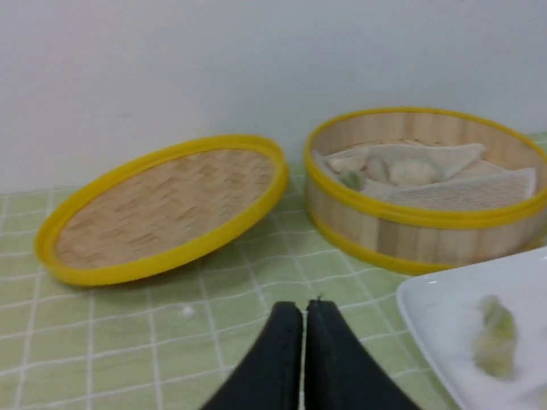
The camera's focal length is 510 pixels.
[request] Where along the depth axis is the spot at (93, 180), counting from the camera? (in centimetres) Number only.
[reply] 60.3
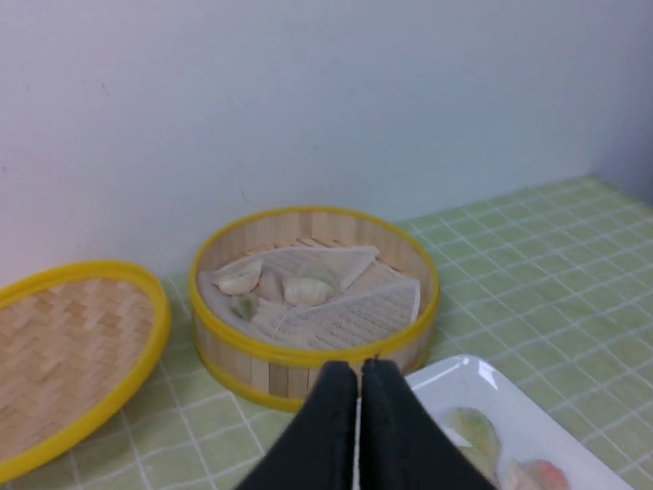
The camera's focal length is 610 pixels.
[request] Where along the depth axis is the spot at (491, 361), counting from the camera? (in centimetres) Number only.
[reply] 63.5
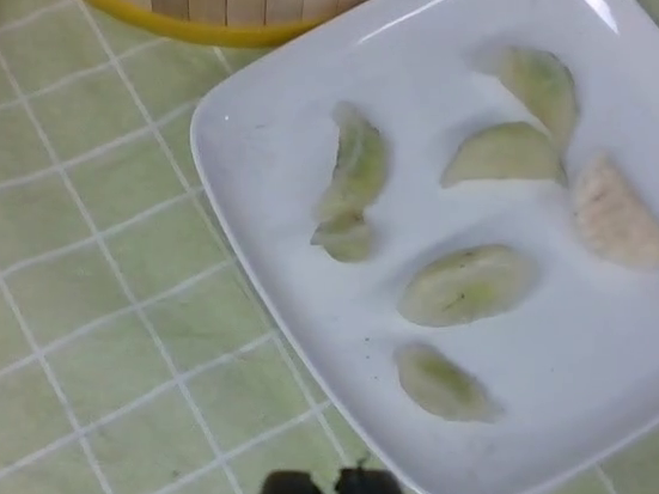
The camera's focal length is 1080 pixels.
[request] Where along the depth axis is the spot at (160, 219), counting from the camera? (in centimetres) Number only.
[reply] 49.7
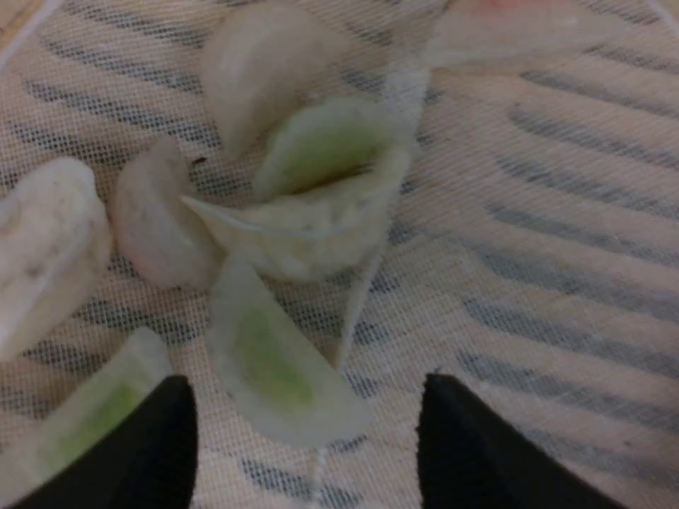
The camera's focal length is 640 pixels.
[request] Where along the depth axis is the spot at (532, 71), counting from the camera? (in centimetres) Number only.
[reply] 18.4
